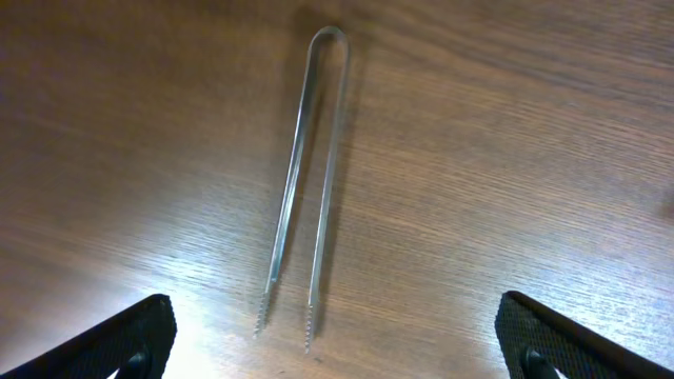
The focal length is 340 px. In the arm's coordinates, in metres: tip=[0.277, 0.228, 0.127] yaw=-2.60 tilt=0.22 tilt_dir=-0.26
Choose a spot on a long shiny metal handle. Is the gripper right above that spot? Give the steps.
Long shiny metal handle: pixel (329, 31)
Where the gripper would land: (369, 181)
Gap right in the picture ≈ -0.027 m
Gap up in the picture ≈ 0.091 m
Picture right, in the arm's axes = (cos(yaw), sin(yaw)) = (cos(-2.60), sin(-2.60)) = (-0.857, -0.516)
Picture up, in the arm's axes = (-sin(yaw), cos(yaw)) = (0.516, -0.857)
Move = gap right * picture right + gap up * picture up = -0.027 * (-0.857, -0.516) + 0.091 * (0.516, -0.857) = (0.070, -0.064) m
New position = tip + move = (0.277, 0.228) + (0.070, -0.064) = (0.347, 0.164) m
Length of the move = sqrt(0.070^2 + (-0.064)^2) = 0.095 m
Lined up (within 0.02 m)? 0.095 >= 0.02, so no
